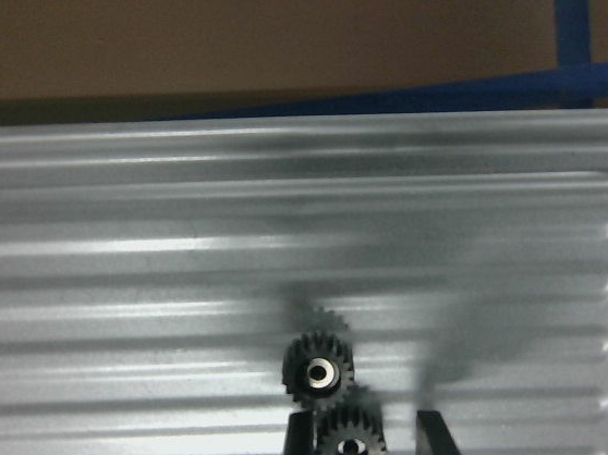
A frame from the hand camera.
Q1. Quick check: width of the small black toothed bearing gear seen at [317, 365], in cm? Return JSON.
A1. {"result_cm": 2}

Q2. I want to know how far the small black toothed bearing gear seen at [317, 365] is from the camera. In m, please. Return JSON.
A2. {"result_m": 0.15}

